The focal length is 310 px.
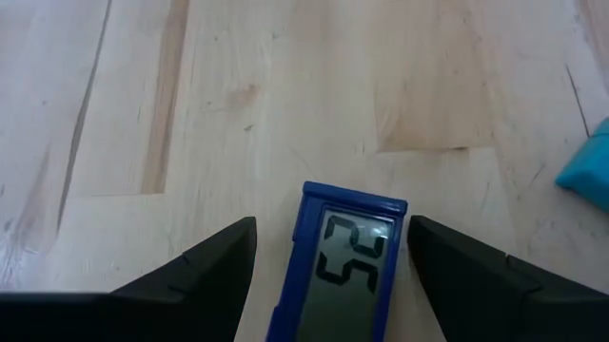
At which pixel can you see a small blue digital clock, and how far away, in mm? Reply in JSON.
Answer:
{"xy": [343, 266], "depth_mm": 90}

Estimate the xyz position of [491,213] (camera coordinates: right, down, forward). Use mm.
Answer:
(64, 14, 107)

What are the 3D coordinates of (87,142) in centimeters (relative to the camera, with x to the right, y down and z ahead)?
(-9.6, -1.4, 13.3)

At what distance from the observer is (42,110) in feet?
0.463

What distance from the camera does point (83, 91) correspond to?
14.2 cm

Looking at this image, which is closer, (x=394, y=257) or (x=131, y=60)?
(x=394, y=257)

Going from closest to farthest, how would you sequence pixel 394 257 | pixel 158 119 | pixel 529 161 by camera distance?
pixel 394 257 → pixel 529 161 → pixel 158 119

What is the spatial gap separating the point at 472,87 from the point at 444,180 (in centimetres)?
4.1

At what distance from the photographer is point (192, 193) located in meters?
0.121

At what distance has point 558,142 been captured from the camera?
0.111m

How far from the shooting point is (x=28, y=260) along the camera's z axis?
0.120m

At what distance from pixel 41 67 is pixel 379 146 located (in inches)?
6.53

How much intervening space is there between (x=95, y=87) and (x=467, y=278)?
0.166 meters

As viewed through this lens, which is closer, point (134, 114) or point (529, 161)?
point (529, 161)

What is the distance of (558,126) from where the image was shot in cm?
11.3

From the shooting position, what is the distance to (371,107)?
0.123 metres

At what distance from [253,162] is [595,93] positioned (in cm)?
13.3

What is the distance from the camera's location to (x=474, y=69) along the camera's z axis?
0.124 metres
